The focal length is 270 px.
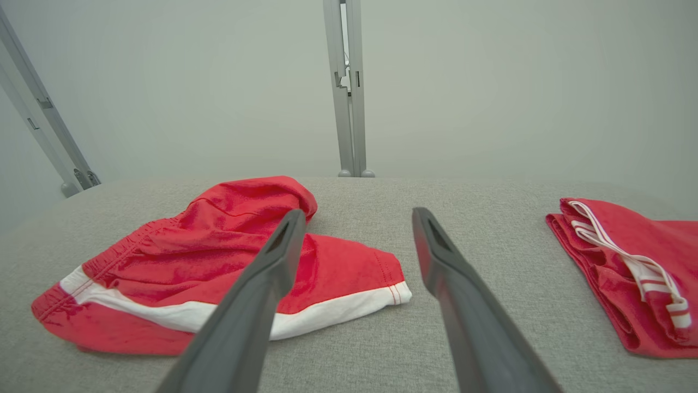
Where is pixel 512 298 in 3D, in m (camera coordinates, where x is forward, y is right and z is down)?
(0.235, 0.146, 0.091)

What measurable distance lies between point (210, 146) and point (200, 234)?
695 mm

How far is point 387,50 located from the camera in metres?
0.608

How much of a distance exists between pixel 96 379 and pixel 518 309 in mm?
354

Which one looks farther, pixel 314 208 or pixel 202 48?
pixel 202 48

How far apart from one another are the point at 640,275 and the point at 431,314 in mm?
180

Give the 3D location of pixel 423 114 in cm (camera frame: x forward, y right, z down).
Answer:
(66.5, 18.6, -19.9)

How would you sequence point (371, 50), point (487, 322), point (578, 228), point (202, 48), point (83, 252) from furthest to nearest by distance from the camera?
point (202, 48), point (371, 50), point (83, 252), point (578, 228), point (487, 322)

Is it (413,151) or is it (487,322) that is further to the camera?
(413,151)

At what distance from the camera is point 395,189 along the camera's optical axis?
42.0cm

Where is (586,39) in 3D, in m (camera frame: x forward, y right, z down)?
(0.523, 0.485, -0.318)

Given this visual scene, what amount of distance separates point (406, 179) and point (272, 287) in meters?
0.393

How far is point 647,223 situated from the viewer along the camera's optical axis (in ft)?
0.870

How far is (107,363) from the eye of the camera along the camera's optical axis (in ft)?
0.701

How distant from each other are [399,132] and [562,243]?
47.8 centimetres

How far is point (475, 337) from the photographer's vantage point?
0.200 feet

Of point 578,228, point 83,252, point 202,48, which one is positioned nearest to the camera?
point 578,228

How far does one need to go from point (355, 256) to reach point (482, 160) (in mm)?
583

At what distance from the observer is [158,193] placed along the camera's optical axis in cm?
46.5

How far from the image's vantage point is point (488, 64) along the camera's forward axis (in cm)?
58.3

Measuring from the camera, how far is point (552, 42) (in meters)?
0.537

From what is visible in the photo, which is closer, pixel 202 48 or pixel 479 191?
pixel 479 191

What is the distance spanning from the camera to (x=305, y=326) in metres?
0.212
